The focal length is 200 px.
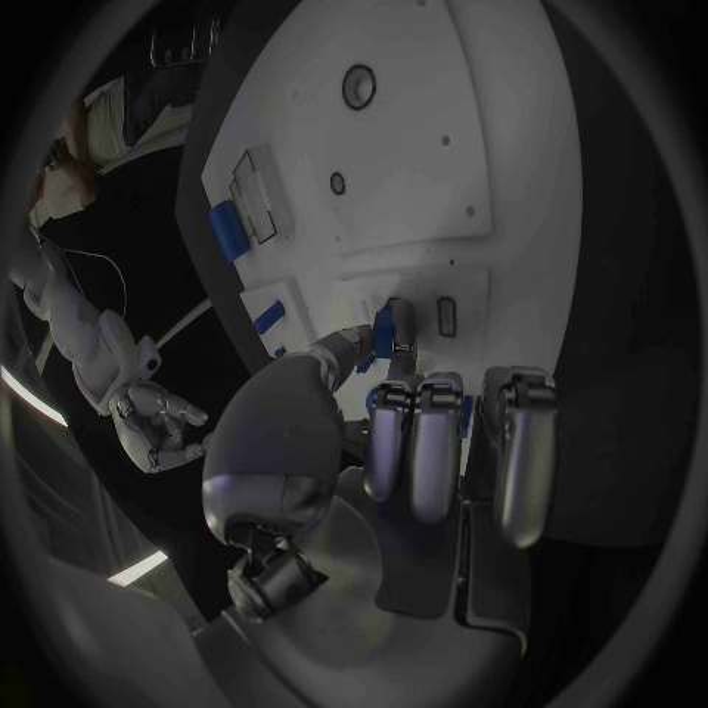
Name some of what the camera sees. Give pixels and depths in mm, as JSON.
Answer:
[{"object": "board", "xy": [413, 164], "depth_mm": 84}]

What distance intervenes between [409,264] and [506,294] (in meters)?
0.064

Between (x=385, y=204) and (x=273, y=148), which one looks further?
(x=273, y=148)

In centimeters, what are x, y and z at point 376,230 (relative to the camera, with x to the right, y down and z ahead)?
(1.3, -6.3, 11.8)

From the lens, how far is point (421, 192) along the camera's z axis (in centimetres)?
9.0

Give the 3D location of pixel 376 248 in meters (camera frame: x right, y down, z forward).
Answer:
(0.014, -0.060, 0.134)

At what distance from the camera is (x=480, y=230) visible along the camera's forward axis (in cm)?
8.3

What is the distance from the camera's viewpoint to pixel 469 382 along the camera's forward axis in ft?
0.473

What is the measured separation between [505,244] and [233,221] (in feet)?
0.877

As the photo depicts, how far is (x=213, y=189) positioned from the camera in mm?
208

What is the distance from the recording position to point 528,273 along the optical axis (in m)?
0.082

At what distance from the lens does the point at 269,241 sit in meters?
0.199

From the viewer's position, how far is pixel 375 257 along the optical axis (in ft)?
0.455

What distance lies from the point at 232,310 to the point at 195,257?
7.75 inches

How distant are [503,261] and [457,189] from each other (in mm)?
41

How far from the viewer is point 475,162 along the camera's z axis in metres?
0.067
